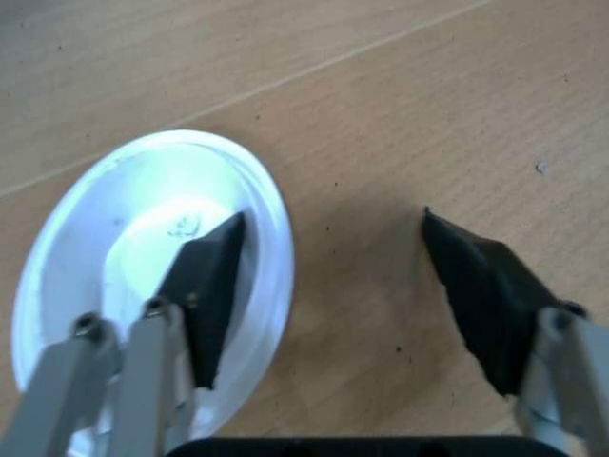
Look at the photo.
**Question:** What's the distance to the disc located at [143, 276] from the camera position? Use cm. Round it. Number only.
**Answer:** 14

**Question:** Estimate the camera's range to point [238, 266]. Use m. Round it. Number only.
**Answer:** 0.13

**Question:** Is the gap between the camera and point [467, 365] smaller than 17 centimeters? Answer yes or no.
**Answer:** Yes.

